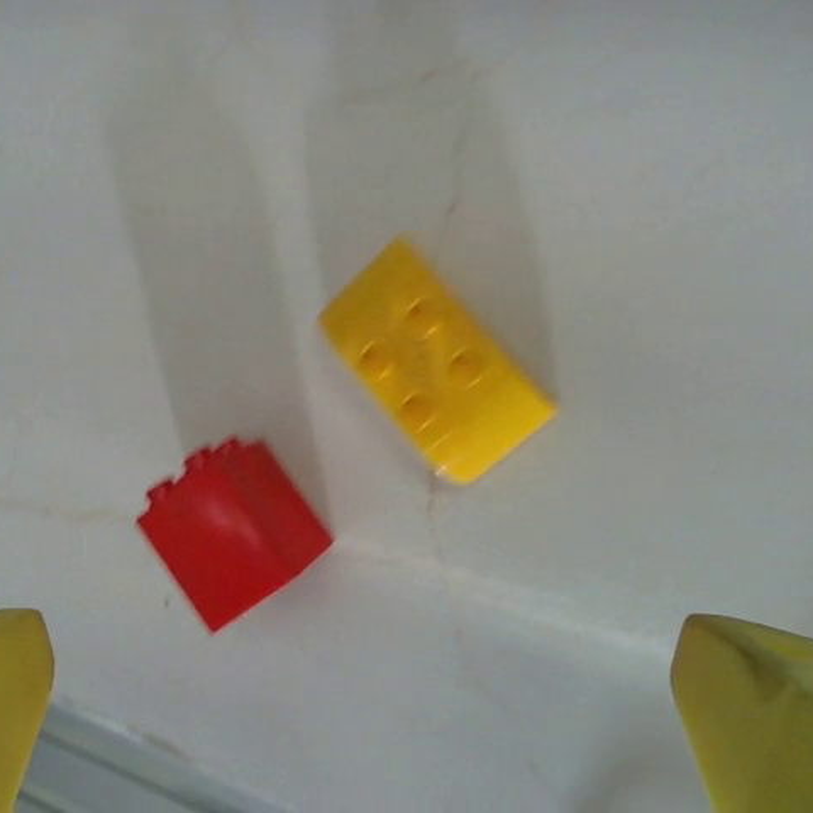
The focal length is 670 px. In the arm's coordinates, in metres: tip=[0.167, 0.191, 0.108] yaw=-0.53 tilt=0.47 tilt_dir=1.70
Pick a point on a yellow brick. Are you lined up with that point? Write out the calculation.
Yellow brick: at (437, 359)
Where the gripper would land: (465, 495)
Gap right in the picture ≈ -0.005 m
Gap up in the picture ≈ 0.038 m
Picture right, in the arm's axes = (cos(yaw), sin(yaw)) = (cos(-0.53), sin(-0.53)) = (0.863, -0.506)
Picture up, in the arm's axes = (-sin(yaw), cos(yaw)) = (0.506, 0.863)
Move = gap right × picture right + gap up × picture up = -0.005 × (0.863, -0.506) + 0.038 × (0.506, 0.863) = (0.015, 0.035) m
Target = tip + move = (0.167, 0.191) + (0.015, 0.035) = (0.182, 0.226) m
Length of the move = √(0.015² + 0.035²) = 0.038 m
Lined up (within 0.02 m)? 0.038 ≥ 0.02, so no
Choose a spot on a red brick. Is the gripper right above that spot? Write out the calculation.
Red brick: at (234, 534)
Where the gripper would land: (465, 495)
Gap right in the picture ≈ -0.057 m
Gap up in the picture ≈ -0.009 m
Picture right, in the arm's axes = (cos(yaw), sin(yaw)) = (cos(-0.53), sin(-0.53)) = (0.863, -0.506)
Picture up, in the arm's axes = (-sin(yaw), cos(yaw)) = (0.506, 0.863)
Move = gap right × picture right + gap up × picture up = -0.057 × (0.863, -0.506) + (-0.009) × (0.506, 0.863) = (-0.054, 0.021) m
Target = tip + move = (0.167, 0.191) + (-0.054, 0.021) = (0.113, 0.212) m
Length of the move = √((-0.054)² + 0.021²) = 0.058 m
Lined up (within 0.02 m)? 0.058 ≥ 0.02, so no
